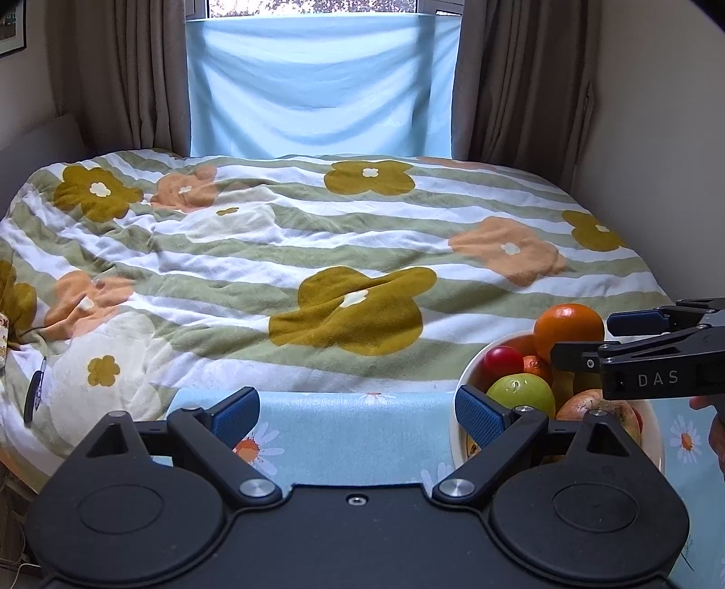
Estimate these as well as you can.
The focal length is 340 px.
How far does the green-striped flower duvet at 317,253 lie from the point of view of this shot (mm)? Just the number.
696
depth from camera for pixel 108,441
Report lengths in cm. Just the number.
7.4
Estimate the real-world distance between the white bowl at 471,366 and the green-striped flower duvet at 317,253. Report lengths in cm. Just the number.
51.6
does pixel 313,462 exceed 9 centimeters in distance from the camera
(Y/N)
Y
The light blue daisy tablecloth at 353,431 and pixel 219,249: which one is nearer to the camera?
light blue daisy tablecloth at 353,431
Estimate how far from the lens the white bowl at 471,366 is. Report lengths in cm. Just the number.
23.7
